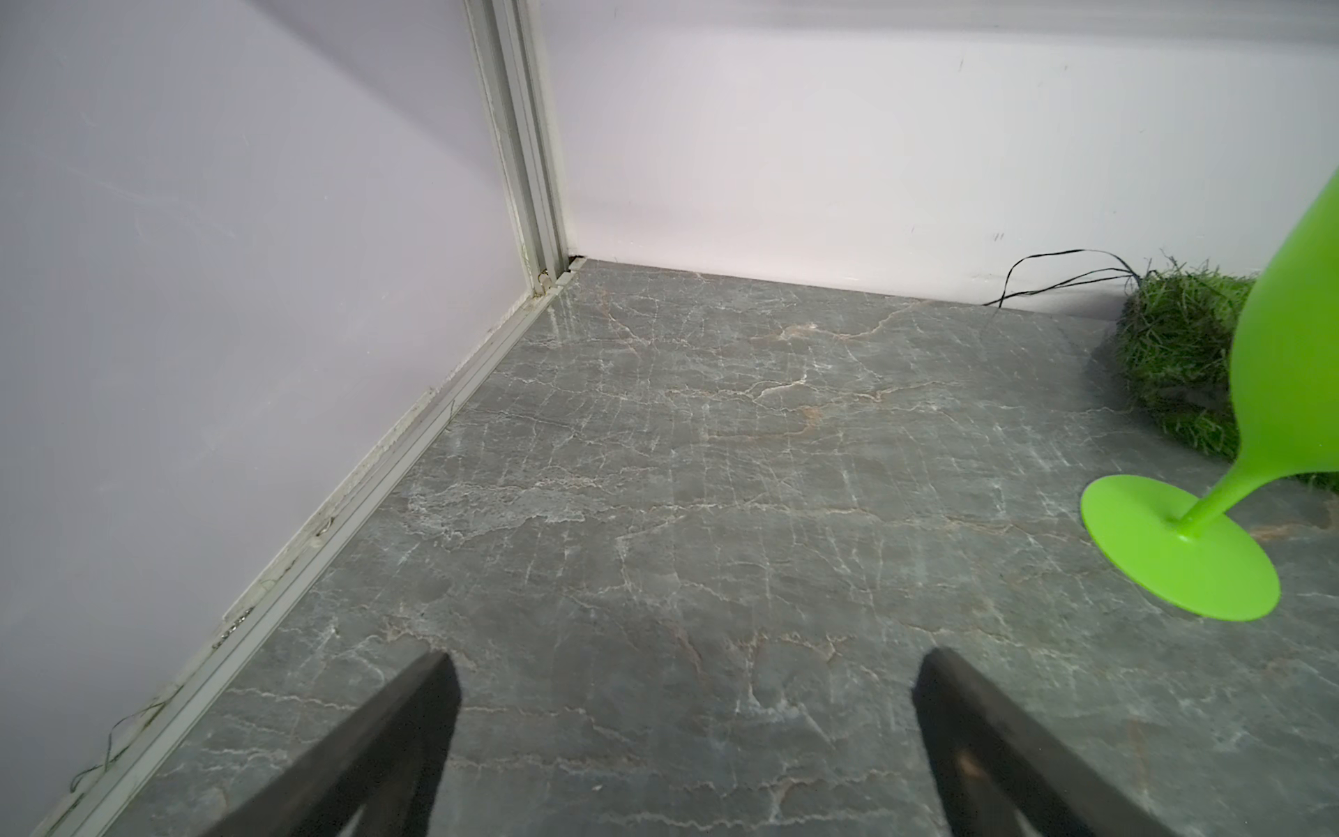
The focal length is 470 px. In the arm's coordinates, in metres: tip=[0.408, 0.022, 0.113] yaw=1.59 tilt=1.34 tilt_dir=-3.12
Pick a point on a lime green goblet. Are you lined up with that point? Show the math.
Lime green goblet: pixel (1169, 536)
Going straight down, the gripper lands at: (678, 811)
Offset right in the picture ≈ 0.239 m
Offset up in the picture ≈ 0.096 m
Picture right, in the arm's axes = (cos(yaw), sin(yaw)) = (cos(1.59), sin(1.59)) = (-0.019, 1.000)
Picture up, in the arm's axes = (-sin(yaw), cos(yaw)) = (-1.000, -0.019)
Move = offset right * picture right + offset up * picture up = 0.239 * (-0.019, 1.000) + 0.096 * (-1.000, -0.019) = (-0.101, 0.237) m
New position = tip + move = (0.408, 0.022) + (-0.101, 0.237) = (0.307, 0.259) m
Length of the move = sqrt((-0.101)^2 + 0.237^2) = 0.258 m
Lined up (within 0.02 m)? 0.258 >= 0.02, so no
